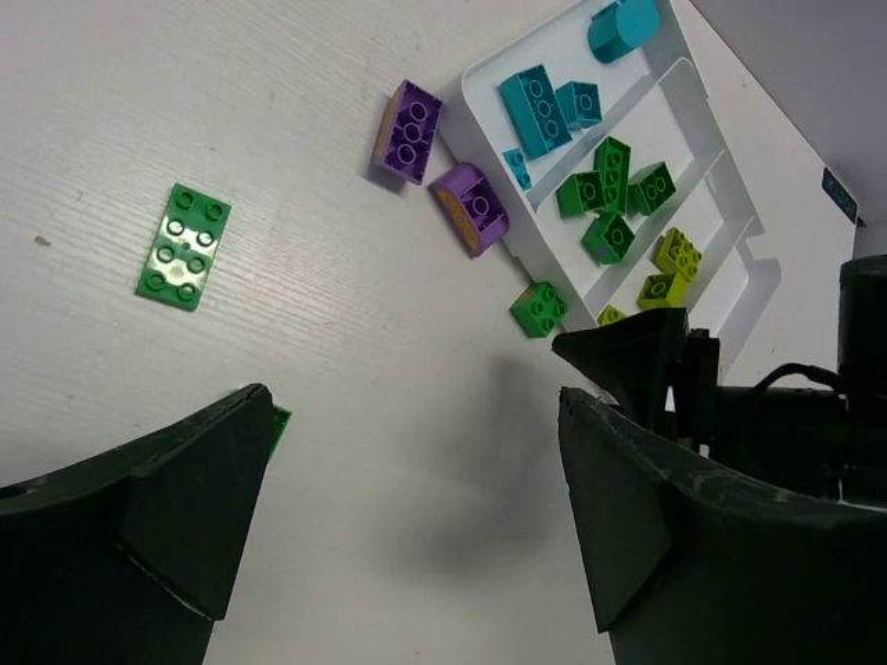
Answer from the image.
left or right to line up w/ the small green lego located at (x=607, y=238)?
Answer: right
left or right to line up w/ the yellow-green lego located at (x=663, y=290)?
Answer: right
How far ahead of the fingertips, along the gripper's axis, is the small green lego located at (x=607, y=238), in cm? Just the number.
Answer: 27.4
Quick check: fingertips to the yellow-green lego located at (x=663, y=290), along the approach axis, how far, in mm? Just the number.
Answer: 264
